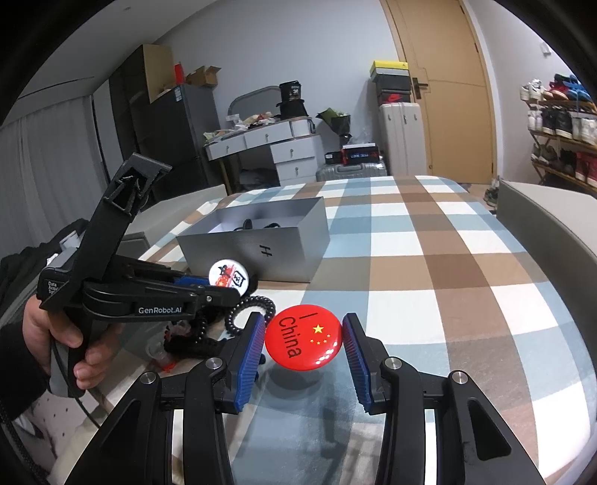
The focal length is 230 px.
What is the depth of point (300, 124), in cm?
155.2
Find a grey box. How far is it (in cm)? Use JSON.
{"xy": [287, 253], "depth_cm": 23.5}
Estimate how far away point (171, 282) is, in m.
0.203
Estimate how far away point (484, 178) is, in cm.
167.7
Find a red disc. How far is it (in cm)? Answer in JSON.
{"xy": [303, 337], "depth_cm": 11.2}
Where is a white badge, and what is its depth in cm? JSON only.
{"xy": [227, 273], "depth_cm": 22.6}
